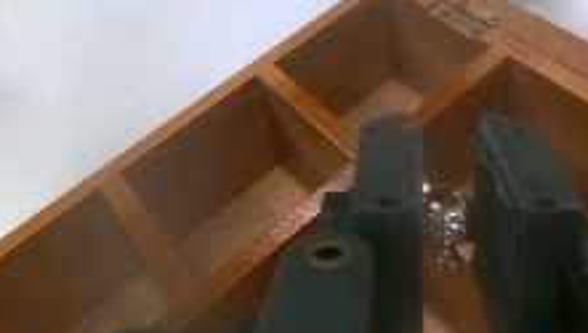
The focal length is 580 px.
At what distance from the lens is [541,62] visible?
0.570 ft

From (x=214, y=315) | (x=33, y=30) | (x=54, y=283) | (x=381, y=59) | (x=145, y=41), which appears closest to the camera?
(x=214, y=315)

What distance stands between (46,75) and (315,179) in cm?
18.3

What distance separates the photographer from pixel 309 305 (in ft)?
0.208

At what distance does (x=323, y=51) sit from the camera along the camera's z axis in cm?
22.2

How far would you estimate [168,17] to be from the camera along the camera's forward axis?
33.5 cm

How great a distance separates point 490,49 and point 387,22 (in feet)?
0.193

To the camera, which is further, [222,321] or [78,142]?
[78,142]

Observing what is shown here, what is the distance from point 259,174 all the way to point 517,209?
0.174m

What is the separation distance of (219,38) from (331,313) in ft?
0.870

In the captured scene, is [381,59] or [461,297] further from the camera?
[381,59]

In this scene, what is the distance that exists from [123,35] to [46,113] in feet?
0.192

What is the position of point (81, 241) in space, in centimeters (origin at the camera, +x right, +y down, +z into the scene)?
(-7.0, 2.5, 21.1)

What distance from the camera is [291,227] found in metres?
0.170

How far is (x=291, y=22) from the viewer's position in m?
0.300

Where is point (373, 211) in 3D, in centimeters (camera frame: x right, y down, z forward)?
(1.1, 0.6, 7.7)

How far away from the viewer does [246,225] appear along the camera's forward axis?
0.235 m

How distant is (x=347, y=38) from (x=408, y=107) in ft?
0.139

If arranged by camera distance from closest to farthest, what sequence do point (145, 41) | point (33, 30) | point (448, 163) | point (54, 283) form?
point (448, 163)
point (54, 283)
point (145, 41)
point (33, 30)

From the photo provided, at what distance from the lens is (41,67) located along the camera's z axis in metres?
0.341

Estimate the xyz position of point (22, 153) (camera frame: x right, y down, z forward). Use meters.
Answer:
(-0.129, -0.007, 0.304)

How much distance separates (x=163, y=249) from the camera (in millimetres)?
179

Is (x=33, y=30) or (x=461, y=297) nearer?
(x=461, y=297)
